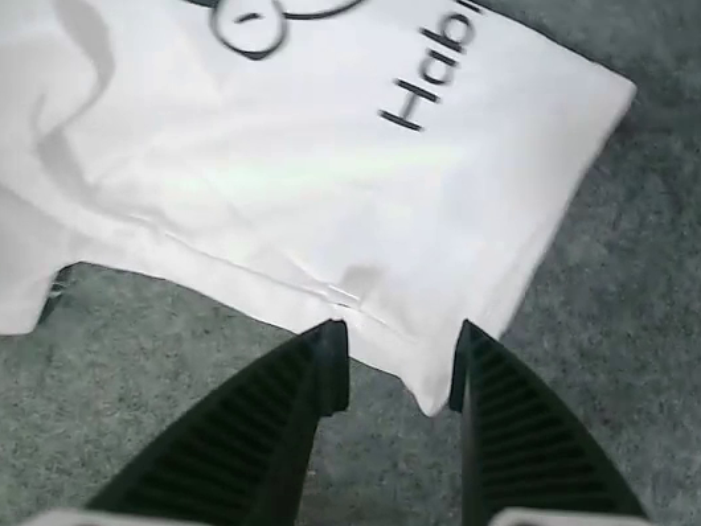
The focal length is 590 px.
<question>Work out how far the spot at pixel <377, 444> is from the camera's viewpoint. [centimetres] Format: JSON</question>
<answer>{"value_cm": 27.6}</answer>
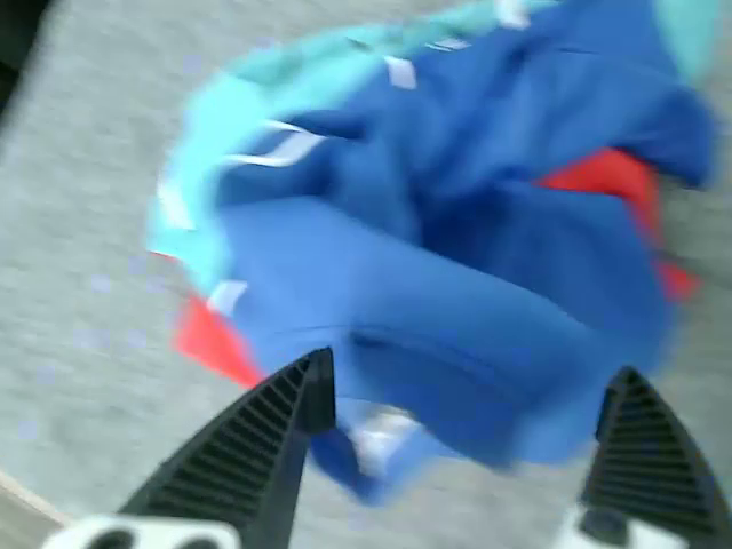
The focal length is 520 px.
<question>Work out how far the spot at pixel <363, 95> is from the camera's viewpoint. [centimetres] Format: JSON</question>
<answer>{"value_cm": 20.8}</answer>
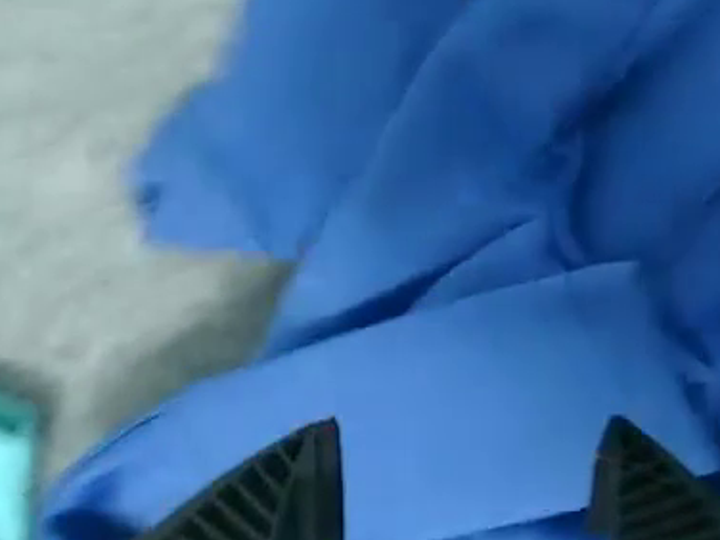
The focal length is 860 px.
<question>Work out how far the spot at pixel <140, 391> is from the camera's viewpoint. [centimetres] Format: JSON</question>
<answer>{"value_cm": 23.2}</answer>
